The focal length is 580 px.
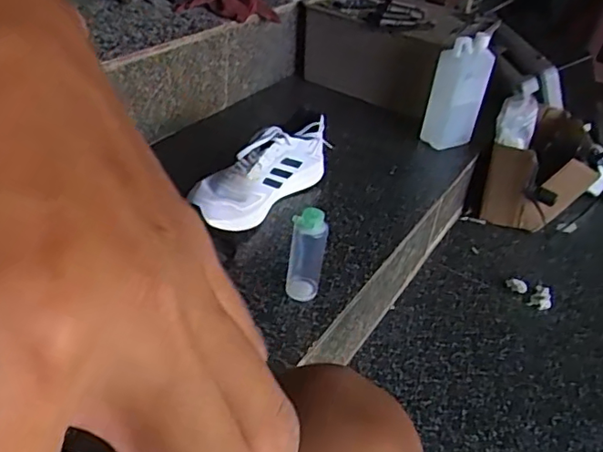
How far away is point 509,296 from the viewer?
3.529ft

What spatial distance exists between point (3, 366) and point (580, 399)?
3.162 feet

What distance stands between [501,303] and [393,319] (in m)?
0.217

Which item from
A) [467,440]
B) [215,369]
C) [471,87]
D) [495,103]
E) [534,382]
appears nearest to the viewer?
[215,369]

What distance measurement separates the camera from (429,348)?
960 millimetres

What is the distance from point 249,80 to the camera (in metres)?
1.282

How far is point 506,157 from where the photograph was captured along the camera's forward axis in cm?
115.9

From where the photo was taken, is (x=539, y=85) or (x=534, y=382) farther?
(x=539, y=85)

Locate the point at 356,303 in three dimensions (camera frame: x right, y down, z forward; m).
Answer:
(0.079, 0.112, 0.825)

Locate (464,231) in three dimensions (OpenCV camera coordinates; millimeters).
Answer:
(352, 13, 1243)

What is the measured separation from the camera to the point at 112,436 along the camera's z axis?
11.6 cm

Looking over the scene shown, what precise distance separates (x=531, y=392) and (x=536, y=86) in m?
0.742

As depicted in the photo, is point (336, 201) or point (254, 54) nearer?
point (336, 201)

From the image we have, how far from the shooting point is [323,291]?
2.690 ft

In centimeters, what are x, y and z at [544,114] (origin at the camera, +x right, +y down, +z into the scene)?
(57.2, -26.3, 135.6)

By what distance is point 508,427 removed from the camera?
33.20 inches

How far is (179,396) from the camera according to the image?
11.4 cm

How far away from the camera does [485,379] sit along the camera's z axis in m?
0.914

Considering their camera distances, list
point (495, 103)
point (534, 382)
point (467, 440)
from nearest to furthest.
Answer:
point (467, 440), point (534, 382), point (495, 103)

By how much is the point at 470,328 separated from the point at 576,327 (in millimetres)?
201

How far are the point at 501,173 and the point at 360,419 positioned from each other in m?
1.024

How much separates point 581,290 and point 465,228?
263 mm

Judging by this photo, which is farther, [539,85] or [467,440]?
[539,85]
